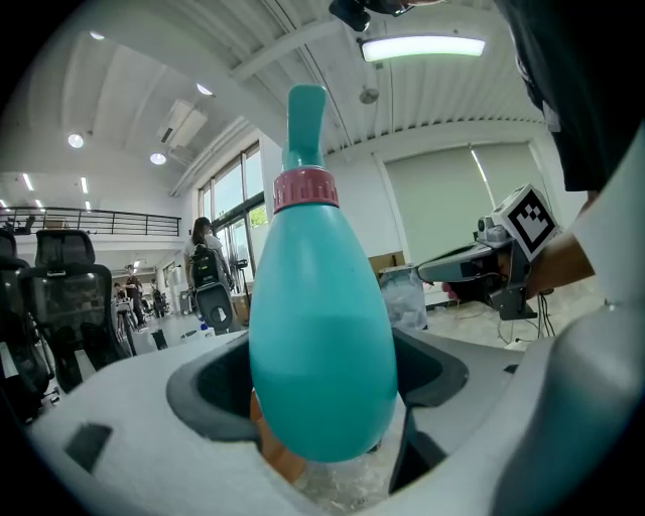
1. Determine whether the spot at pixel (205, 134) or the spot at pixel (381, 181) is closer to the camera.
spot at pixel (381, 181)
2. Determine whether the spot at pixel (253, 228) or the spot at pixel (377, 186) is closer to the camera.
spot at pixel (377, 186)
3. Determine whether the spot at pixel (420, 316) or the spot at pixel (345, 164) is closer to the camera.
spot at pixel (420, 316)
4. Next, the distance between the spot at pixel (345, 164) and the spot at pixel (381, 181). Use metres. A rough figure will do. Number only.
0.7
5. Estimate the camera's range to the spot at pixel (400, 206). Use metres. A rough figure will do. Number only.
2.2
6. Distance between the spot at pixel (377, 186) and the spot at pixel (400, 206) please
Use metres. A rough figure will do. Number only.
0.5
